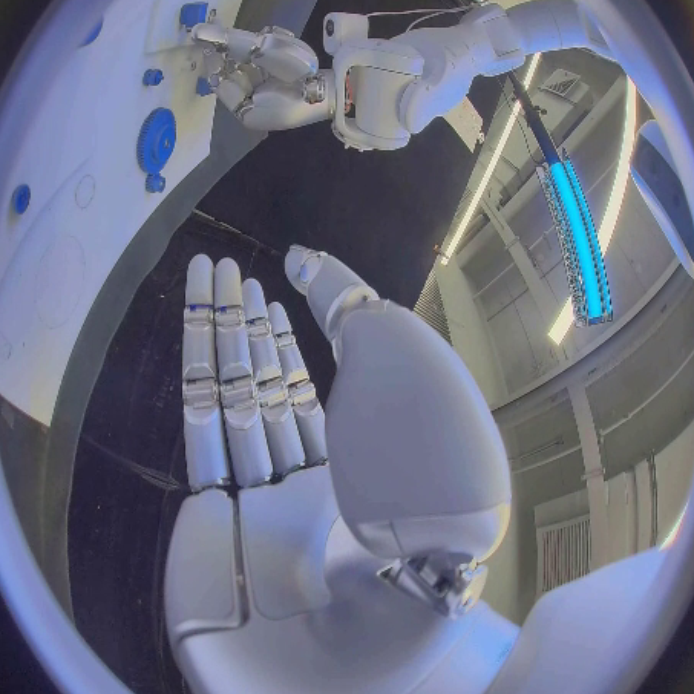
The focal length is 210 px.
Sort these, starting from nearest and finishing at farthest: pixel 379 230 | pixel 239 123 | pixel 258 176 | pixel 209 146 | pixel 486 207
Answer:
1. pixel 209 146
2. pixel 239 123
3. pixel 258 176
4. pixel 379 230
5. pixel 486 207

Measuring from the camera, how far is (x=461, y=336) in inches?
71.36

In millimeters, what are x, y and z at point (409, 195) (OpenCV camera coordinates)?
(323, -620, 922)

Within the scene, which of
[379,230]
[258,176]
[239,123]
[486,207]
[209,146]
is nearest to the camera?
[209,146]

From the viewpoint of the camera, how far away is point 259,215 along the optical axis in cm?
82.2

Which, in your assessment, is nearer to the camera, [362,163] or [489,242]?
[362,163]

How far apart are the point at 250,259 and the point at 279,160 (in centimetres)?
38.4

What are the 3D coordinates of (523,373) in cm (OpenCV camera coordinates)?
(205.7, 25.6, 190.2)

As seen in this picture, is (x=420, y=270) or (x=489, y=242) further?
(x=489, y=242)

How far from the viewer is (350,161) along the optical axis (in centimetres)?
80.7

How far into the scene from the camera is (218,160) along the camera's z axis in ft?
1.00

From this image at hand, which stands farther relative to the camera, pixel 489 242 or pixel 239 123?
pixel 489 242

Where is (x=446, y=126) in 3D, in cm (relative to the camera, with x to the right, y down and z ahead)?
(53.2, -93.3, 78.0)

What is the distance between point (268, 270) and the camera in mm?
862

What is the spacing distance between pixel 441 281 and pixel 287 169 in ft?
5.85

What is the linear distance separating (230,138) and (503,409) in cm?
225.2

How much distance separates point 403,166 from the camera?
854 millimetres

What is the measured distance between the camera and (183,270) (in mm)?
653

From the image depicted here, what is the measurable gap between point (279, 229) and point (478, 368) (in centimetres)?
195.7

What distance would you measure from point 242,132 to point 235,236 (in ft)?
1.75

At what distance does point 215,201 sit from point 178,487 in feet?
3.06

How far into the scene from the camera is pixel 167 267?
0.61 meters

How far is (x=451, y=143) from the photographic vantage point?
2.694 ft
